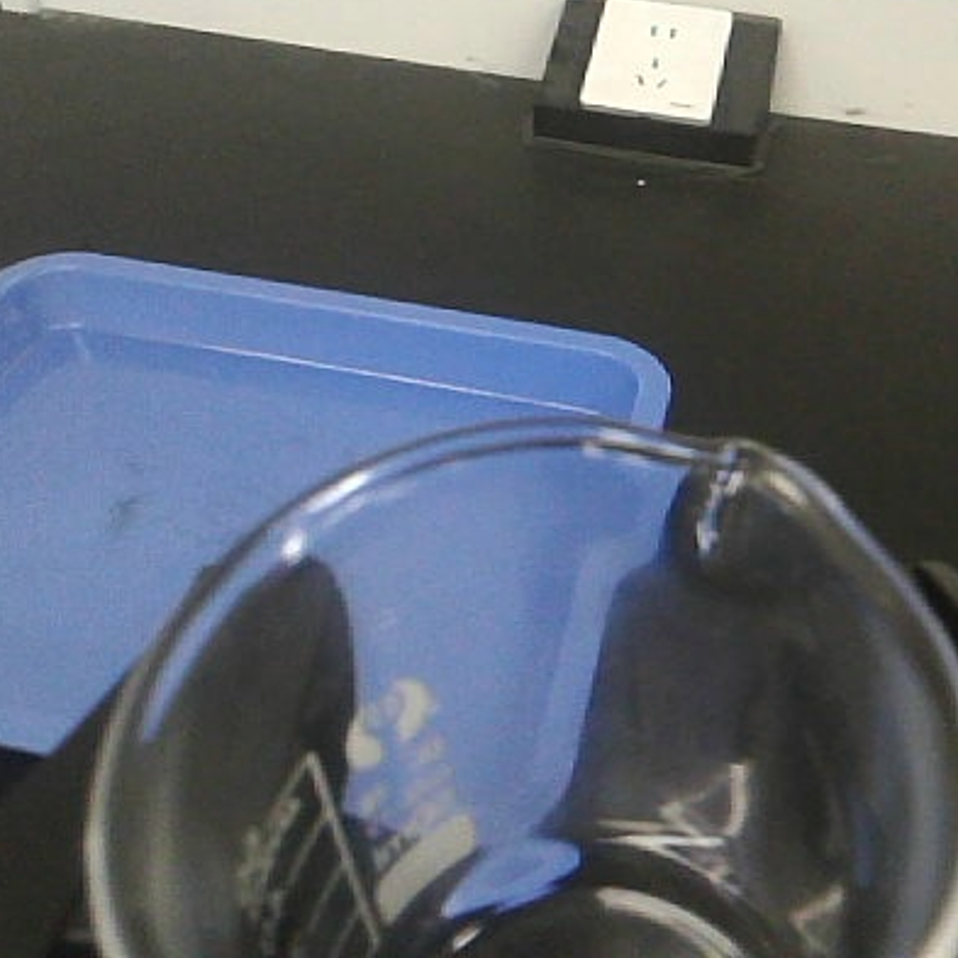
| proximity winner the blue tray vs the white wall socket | The blue tray. |
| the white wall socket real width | 8.4 centimeters. |
